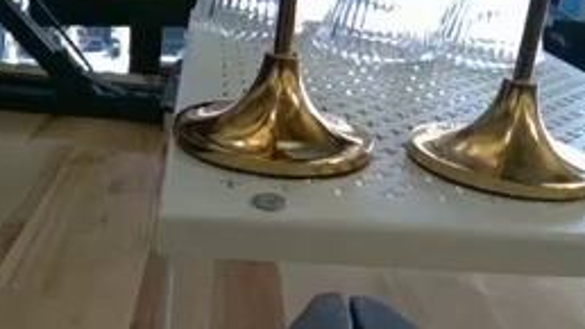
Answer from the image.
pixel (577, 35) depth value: 297.0 centimetres
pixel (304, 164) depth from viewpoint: 22.5 centimetres
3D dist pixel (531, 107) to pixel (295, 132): 8.0 centimetres
